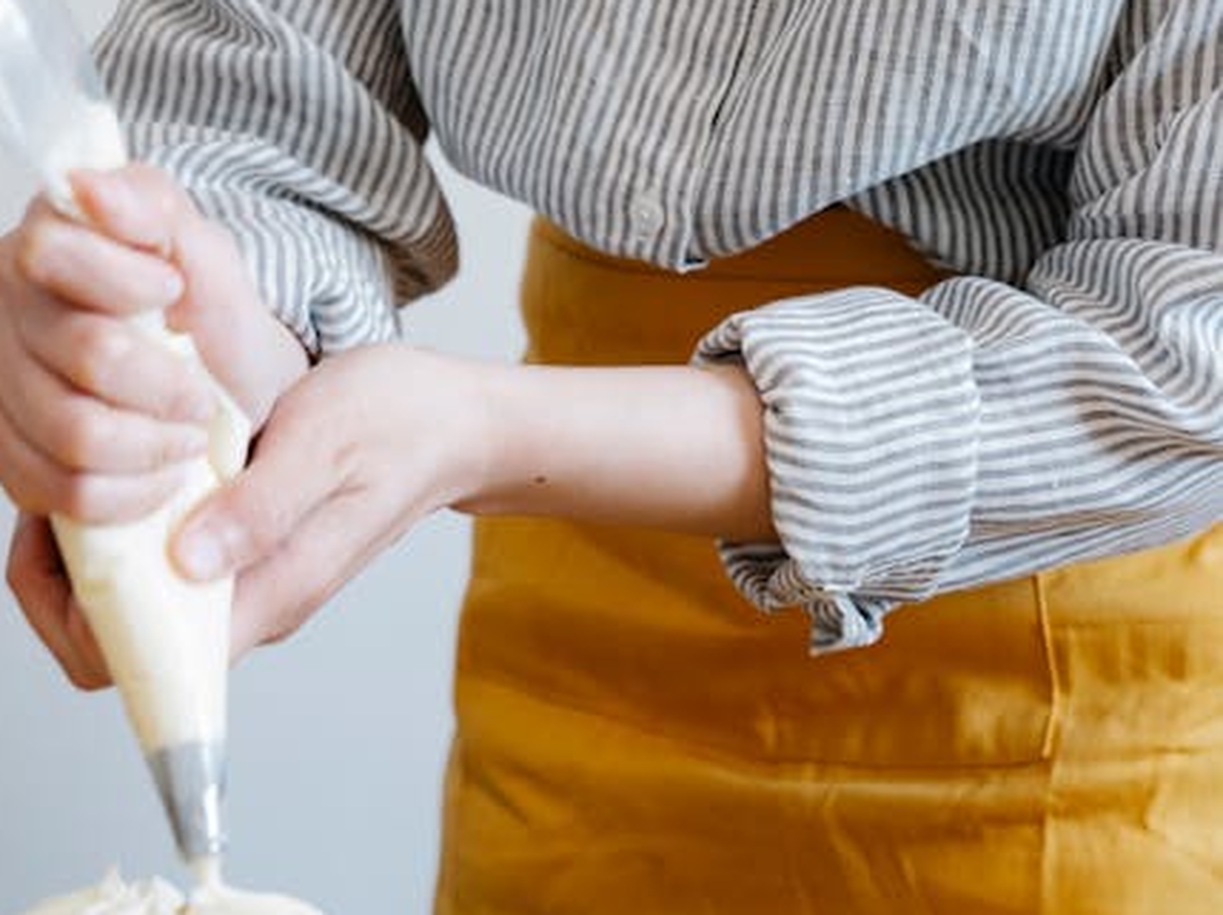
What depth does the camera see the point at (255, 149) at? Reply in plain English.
The depth is 1032 millimetres.
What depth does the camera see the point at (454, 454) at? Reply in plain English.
The depth is 924 millimetres.
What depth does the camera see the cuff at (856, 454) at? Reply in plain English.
The depth is 934 millimetres.
